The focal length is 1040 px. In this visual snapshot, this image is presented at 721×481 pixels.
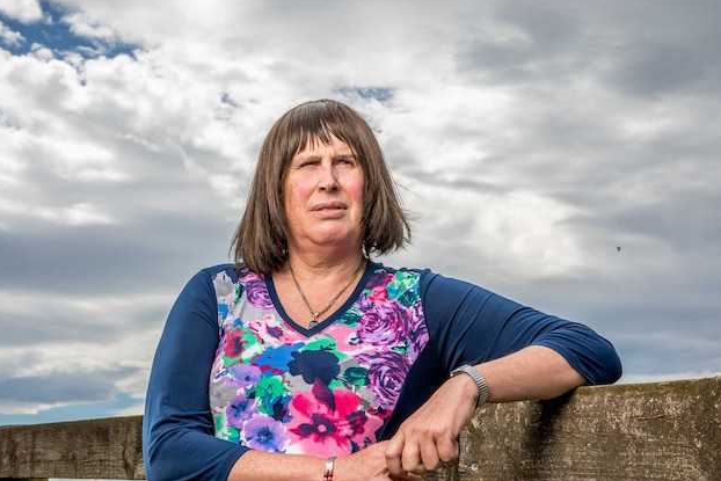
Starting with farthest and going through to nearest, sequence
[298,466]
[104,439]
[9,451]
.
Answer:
[9,451] → [104,439] → [298,466]

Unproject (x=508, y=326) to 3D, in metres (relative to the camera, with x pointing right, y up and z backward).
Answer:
(0.34, -0.20, -2.39)

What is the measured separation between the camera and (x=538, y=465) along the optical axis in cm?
213

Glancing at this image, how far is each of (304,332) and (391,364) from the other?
0.21 meters

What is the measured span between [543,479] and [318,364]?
536 millimetres

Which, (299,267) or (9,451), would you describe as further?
(9,451)

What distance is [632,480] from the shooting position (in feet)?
6.43

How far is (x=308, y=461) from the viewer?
6.74ft

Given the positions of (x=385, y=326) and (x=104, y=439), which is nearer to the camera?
(x=385, y=326)

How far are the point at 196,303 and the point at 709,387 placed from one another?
1.16m

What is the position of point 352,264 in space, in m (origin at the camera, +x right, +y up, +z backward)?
(-0.02, -0.06, -2.54)

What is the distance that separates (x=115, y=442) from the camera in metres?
3.39

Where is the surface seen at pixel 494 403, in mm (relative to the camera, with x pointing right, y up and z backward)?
(284, -347, -2213)

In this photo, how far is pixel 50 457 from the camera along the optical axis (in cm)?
386

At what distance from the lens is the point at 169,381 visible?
2.31m

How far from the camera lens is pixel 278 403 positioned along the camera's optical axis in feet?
7.40

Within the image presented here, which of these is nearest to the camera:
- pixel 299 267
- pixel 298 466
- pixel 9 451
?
pixel 298 466

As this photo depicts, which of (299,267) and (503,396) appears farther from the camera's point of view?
(299,267)

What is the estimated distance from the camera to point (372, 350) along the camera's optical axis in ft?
7.66

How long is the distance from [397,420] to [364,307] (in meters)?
0.27

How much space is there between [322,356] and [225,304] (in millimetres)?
297

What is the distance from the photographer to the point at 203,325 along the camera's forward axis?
2.39m

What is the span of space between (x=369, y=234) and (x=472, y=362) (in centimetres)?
42
